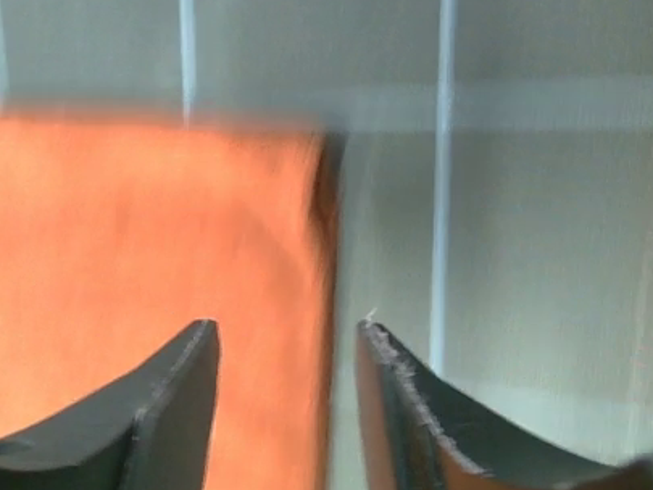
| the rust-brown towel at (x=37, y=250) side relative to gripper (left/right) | left |
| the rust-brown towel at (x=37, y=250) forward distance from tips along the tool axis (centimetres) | 11.6 |
